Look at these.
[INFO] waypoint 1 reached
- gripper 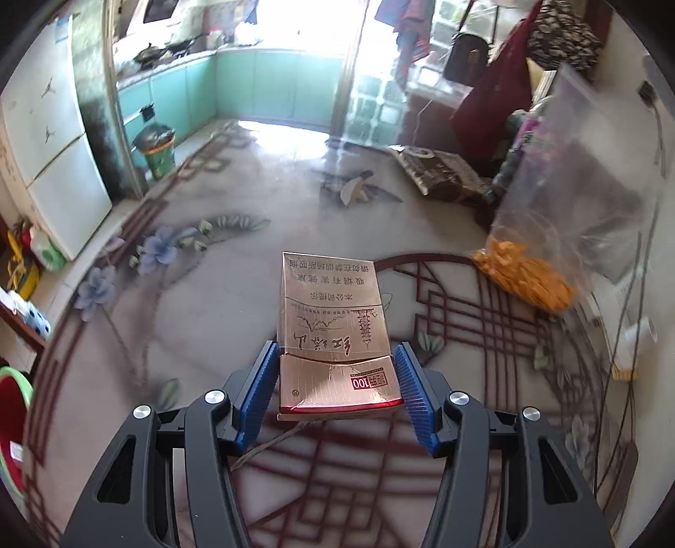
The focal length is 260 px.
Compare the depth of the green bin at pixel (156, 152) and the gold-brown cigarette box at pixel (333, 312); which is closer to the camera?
The gold-brown cigarette box, by the look of it.

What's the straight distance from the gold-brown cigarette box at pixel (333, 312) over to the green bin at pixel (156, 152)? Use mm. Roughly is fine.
Best guess: 1829 millimeters.

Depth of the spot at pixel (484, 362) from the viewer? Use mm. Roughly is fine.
The camera is 210 millimeters from the spot at pixel (484, 362).

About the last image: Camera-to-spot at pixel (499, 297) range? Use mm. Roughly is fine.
Roughly 258 millimeters.

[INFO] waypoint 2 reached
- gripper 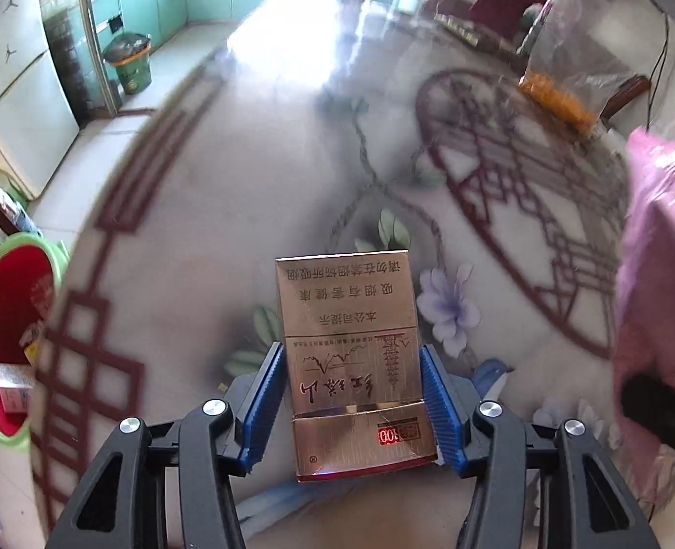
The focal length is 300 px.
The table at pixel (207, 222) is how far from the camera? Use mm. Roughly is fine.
I'd say 167 millimeters.

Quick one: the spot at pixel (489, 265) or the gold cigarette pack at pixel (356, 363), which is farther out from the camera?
The spot at pixel (489, 265) is more distant.

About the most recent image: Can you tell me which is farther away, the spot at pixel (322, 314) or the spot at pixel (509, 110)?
The spot at pixel (509, 110) is more distant.

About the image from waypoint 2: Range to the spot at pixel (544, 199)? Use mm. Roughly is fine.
Around 236 millimeters.

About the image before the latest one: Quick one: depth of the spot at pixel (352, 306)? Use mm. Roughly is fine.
The depth is 133 millimeters.

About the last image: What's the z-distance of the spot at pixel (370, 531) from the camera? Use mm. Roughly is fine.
The camera is 112 millimeters from the spot at pixel (370, 531).

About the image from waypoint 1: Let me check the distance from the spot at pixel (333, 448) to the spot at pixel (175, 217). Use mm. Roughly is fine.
Best guess: 282 millimeters.

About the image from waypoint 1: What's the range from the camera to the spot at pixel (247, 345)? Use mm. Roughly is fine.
Estimated at 188 millimeters.

